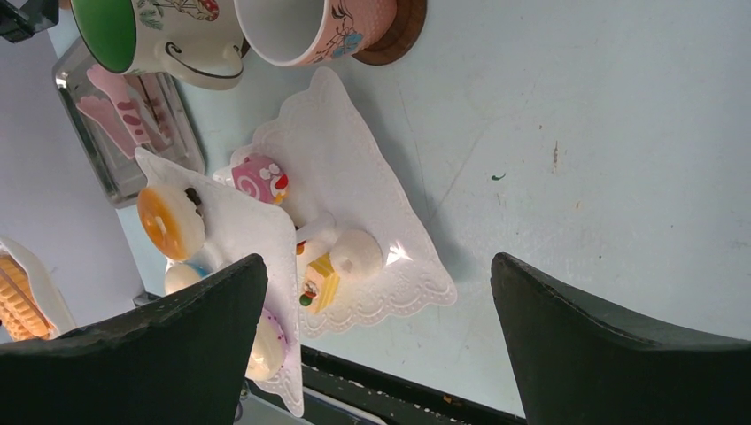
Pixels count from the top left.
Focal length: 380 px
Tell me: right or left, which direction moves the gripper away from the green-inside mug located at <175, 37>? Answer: Right
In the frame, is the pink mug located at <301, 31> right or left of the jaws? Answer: Left
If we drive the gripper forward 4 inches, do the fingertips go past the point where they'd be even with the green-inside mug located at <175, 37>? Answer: No
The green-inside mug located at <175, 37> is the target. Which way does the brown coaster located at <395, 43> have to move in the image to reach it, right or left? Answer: Left
